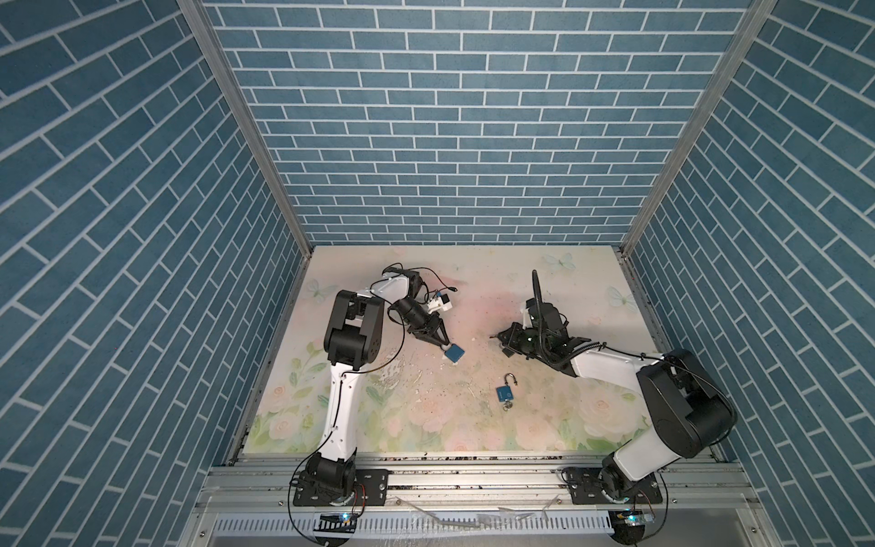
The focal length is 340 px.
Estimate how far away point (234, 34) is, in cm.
75.6
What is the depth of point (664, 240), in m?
1.063
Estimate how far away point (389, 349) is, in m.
0.976
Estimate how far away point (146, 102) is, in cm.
61.4
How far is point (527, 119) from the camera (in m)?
0.904
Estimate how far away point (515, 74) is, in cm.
81.5
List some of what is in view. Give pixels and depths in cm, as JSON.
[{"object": "blue padlock near with key", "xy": [504, 393], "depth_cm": 88.3}, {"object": "aluminium base rail", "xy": [435, 500], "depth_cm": 74.6}]
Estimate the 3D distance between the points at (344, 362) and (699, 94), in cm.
107.8
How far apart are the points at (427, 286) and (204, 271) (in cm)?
53.2
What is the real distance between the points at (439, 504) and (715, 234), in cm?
93.9
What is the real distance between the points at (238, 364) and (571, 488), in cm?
87.2
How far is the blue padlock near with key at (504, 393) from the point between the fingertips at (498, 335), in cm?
15.4
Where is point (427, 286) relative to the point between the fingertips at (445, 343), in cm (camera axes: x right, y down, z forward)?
-5.2, -16.5, 0.4
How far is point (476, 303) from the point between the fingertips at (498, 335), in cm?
17.5
